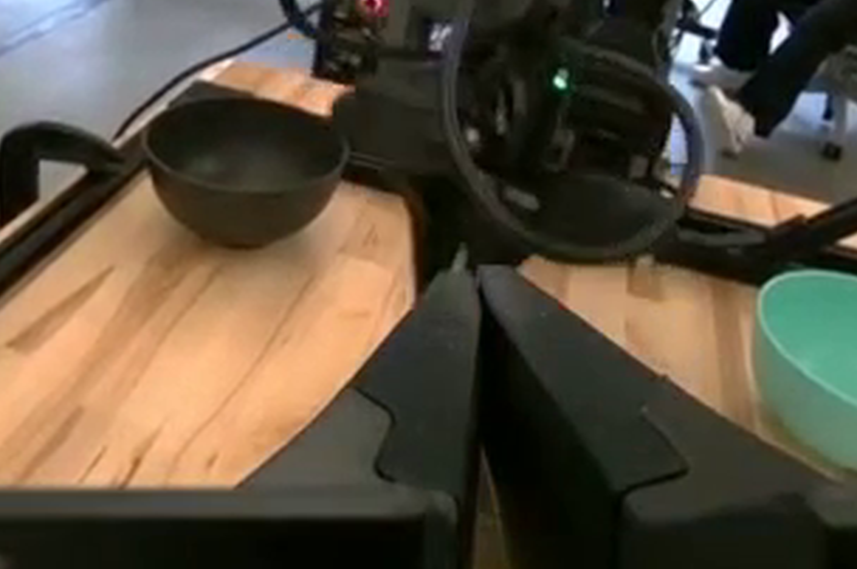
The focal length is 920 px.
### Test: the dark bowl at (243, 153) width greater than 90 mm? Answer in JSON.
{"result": true}

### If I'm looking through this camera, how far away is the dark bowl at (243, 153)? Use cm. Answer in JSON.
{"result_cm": 73.4}

